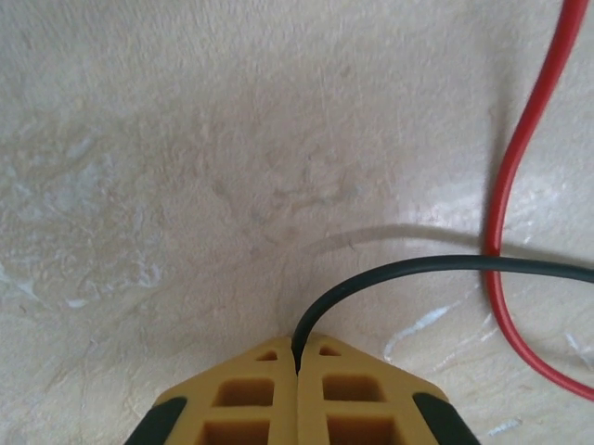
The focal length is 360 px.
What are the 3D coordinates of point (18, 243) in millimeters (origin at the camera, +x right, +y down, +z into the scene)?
(-64, 5, 84)

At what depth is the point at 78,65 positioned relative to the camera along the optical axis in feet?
0.228

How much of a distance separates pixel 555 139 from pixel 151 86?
0.273 feet

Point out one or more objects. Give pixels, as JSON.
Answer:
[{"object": "red cable", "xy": [513, 154]}]

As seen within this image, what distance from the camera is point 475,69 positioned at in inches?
2.74

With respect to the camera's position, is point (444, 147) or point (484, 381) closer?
point (444, 147)

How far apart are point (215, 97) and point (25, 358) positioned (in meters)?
0.087

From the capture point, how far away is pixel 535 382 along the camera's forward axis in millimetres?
98

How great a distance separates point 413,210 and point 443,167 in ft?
0.037

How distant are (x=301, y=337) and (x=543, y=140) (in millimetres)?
68

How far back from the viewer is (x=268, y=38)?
68mm

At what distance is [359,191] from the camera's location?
0.258 ft

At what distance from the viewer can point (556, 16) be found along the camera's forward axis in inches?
2.61

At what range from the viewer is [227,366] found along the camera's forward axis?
0.247ft

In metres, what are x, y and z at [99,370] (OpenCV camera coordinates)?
(-0.052, 0.041, 0.097)

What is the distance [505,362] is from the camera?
96 millimetres

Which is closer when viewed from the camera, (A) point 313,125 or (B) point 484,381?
(A) point 313,125

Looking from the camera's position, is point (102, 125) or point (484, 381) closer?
point (102, 125)
